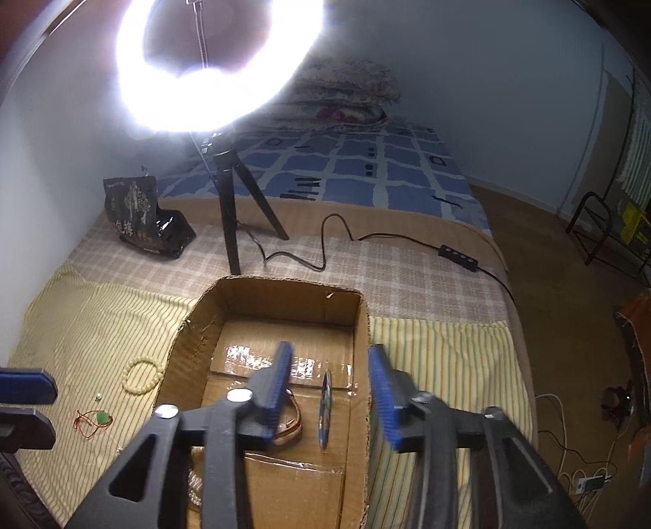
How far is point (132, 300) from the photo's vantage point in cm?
31.0

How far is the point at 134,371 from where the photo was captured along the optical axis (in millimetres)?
237

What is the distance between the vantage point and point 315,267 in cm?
35.4

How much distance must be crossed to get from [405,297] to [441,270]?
8.7 centimetres

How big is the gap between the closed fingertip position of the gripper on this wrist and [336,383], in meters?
0.128

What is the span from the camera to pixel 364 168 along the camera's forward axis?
2.107 ft

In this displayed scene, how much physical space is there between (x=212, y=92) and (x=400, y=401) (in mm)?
313

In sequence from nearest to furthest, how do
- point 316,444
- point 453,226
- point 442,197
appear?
1. point 316,444
2. point 453,226
3. point 442,197

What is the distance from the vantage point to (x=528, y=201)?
1.277 metres

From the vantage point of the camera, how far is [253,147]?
76.6 cm

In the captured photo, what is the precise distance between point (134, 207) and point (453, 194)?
71.1cm

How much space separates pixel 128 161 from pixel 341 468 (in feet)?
2.984

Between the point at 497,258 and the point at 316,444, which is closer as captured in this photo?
the point at 316,444

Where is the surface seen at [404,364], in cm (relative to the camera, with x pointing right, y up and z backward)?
(8.4, -8.9, -25.5)

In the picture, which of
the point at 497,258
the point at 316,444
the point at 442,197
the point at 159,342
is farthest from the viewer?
the point at 442,197

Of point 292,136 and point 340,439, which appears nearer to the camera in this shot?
point 340,439

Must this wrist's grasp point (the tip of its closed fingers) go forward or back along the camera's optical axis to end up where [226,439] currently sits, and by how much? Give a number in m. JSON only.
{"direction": "back", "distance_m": 0.072}

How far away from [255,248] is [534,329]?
92.2 centimetres

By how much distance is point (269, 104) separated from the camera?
81.8 cm

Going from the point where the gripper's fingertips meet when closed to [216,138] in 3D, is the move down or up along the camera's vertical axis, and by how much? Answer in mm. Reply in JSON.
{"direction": "up", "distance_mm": 218}

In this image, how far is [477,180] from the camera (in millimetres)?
1327

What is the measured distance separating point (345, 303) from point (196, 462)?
227 mm

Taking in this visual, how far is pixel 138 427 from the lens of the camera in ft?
0.623

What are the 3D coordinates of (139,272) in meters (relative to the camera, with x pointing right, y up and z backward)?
(-0.331, 0.020, -0.352)

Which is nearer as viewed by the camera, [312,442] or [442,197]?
[312,442]

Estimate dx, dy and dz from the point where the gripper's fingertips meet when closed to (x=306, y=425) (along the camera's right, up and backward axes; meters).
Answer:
(-0.020, -0.100, -0.083)

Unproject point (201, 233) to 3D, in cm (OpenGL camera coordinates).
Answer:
(-23.3, 9.2, -41.8)
